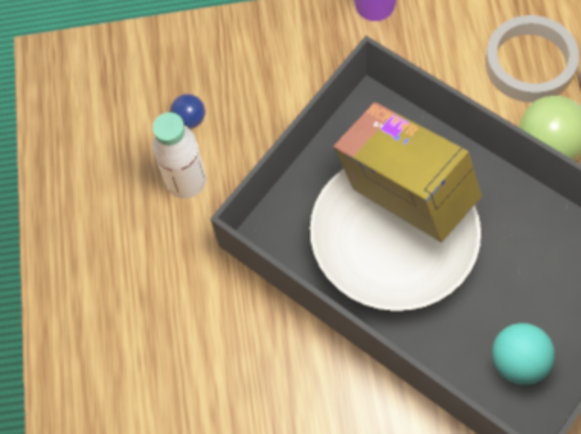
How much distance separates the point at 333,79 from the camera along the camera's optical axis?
1.136m

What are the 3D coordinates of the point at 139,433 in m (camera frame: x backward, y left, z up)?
(-1.082, 0.147, -0.211)

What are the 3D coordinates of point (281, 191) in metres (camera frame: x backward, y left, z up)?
(-1.170, 0.010, 0.028)

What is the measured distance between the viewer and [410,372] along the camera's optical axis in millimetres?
1045

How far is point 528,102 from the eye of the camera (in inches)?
47.17

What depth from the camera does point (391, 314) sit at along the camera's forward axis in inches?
43.80

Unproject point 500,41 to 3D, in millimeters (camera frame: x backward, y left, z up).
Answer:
(-1215, -231, 193)

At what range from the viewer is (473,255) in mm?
1093

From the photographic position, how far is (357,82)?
3.967 feet

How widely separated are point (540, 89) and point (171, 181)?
40.2 centimetres

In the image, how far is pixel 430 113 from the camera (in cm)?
119.3

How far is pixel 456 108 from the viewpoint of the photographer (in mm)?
1146

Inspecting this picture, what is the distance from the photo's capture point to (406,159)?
3.391 feet
